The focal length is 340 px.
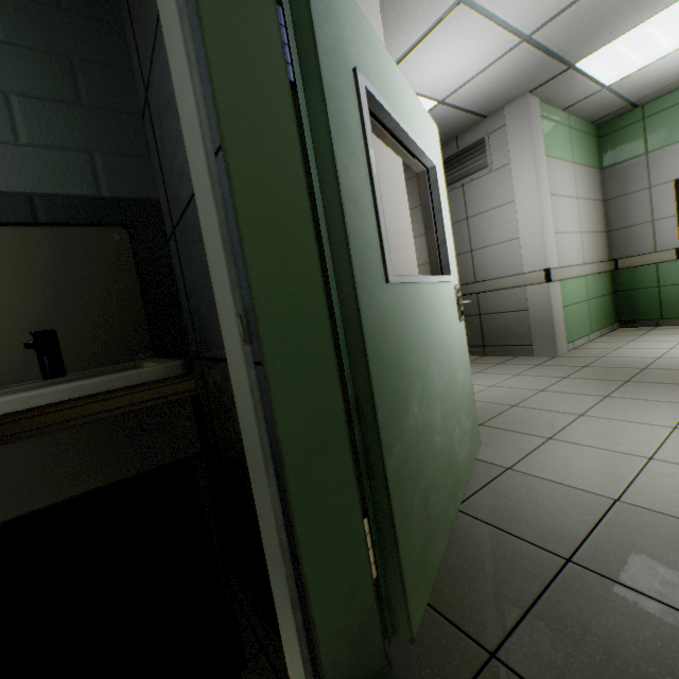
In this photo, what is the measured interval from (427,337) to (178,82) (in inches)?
45.9

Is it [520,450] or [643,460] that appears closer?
[643,460]

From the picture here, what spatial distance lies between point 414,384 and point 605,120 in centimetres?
663

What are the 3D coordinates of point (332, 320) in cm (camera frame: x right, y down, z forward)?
(-2, -5, 94)

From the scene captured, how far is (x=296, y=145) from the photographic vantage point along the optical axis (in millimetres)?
845

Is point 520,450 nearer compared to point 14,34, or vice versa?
point 14,34

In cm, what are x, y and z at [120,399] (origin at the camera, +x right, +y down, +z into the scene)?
(-47, 13, 73)

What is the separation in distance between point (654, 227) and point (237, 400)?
6835 millimetres

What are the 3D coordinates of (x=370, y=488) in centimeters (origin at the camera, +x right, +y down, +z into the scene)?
(9, 44, 100)

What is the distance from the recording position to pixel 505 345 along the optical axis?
16.3ft

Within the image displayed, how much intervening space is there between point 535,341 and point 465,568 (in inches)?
159

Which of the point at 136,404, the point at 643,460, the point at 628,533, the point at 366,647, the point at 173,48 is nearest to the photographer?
the point at 136,404

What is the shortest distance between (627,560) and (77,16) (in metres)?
2.79

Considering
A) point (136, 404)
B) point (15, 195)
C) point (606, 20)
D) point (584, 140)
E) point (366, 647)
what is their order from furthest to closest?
point (584, 140), point (606, 20), point (15, 195), point (366, 647), point (136, 404)

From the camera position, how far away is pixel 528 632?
3.34 ft

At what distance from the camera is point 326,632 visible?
2.80 feet

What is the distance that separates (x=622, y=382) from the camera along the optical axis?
3047mm

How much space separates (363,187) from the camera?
3.41ft

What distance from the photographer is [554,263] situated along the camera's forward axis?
443 centimetres

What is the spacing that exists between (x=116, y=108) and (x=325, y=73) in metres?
0.93

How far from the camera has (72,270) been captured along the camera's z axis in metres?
1.19

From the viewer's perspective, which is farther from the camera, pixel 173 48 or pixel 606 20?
pixel 606 20

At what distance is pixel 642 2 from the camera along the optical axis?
301cm
